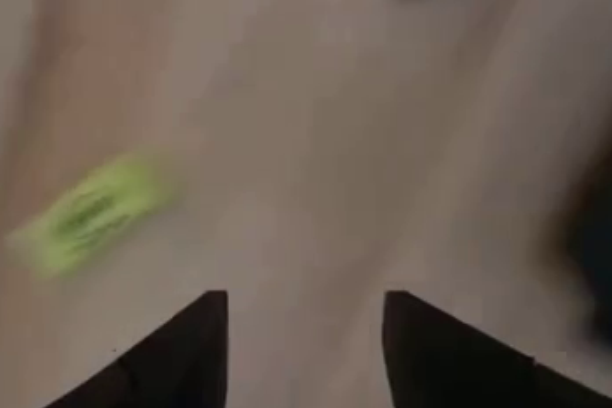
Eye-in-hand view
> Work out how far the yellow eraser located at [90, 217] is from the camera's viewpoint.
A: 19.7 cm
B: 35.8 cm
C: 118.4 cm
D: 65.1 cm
A
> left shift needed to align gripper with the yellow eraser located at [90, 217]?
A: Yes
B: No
A
